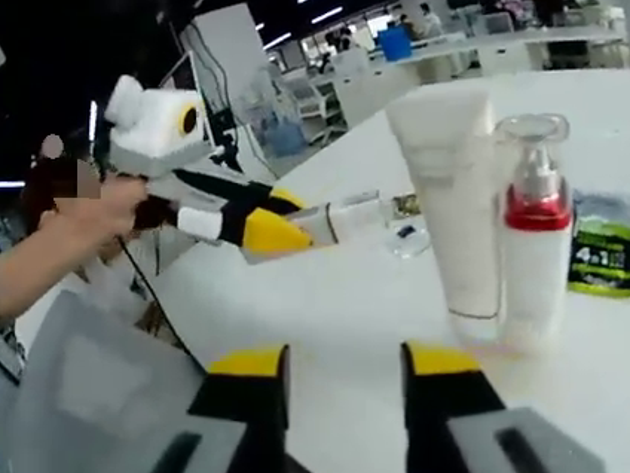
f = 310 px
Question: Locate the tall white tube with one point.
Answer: x=447, y=214

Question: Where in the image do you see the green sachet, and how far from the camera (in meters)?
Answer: x=603, y=244, 0.200 m

